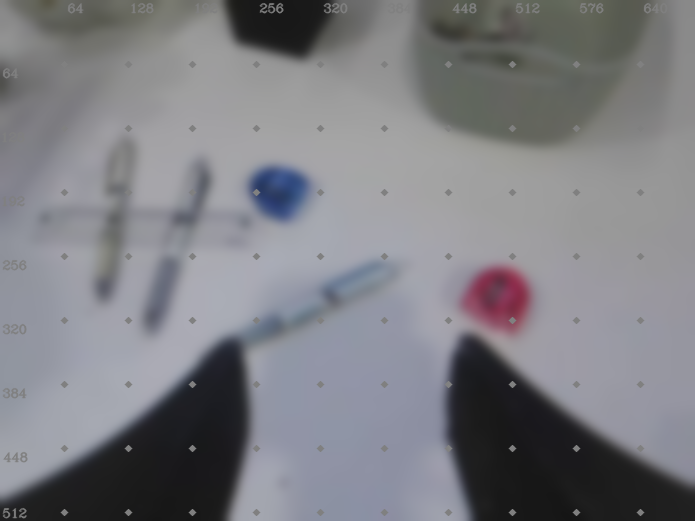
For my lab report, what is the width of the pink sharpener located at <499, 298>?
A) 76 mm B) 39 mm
B
